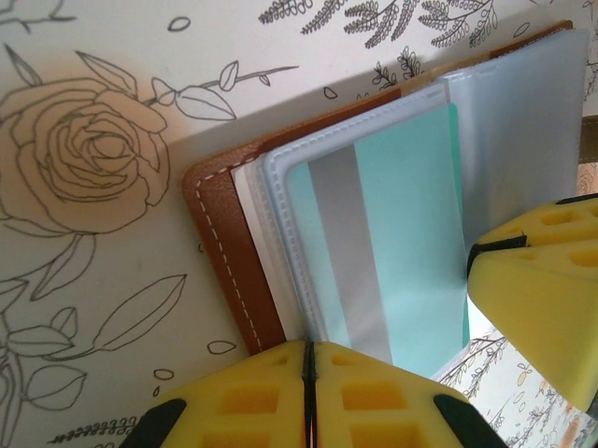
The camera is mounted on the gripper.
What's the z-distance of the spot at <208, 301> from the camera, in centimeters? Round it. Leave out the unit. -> 8
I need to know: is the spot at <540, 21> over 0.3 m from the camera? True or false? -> False.
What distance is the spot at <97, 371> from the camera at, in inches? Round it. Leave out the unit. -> 3
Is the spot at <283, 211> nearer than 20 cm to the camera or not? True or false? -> True.
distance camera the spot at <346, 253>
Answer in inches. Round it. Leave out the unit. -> 4
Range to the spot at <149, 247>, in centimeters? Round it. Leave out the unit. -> 7
